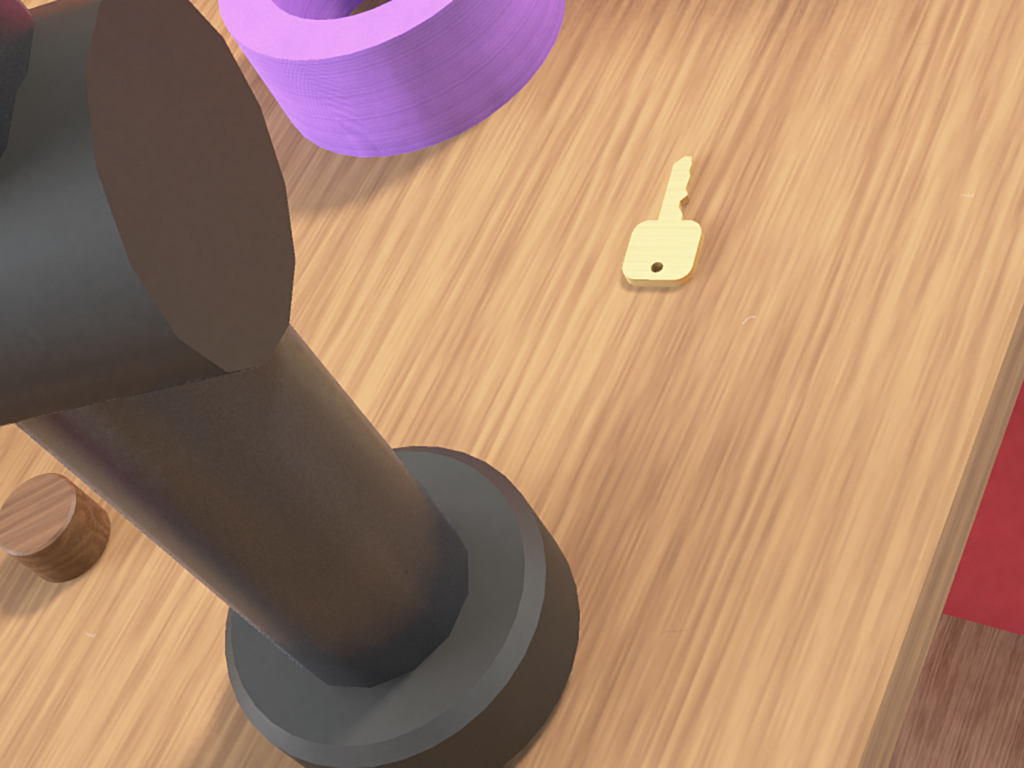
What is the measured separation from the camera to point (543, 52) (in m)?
0.514

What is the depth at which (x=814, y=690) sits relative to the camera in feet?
1.191

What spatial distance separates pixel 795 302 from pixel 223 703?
19.5cm

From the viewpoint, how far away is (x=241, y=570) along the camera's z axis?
315 mm

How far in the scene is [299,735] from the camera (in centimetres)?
36.5

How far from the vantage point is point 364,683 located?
36.3 centimetres

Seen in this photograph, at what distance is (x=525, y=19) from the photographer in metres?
0.501

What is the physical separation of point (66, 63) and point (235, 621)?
19.7 cm

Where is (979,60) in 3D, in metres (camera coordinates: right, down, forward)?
(0.139, -0.096, 0.450)

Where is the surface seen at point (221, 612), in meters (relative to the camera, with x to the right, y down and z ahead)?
(-0.084, 0.066, 0.438)

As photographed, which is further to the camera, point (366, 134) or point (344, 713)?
point (366, 134)

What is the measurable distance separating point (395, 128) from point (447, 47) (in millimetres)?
36

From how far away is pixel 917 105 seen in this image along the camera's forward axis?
449 millimetres

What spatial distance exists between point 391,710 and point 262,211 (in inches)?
5.50

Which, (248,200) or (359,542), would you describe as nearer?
(248,200)

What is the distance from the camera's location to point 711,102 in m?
0.479

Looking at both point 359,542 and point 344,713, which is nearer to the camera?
point 359,542

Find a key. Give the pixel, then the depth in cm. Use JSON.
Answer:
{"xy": [666, 239], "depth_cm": 45.0}
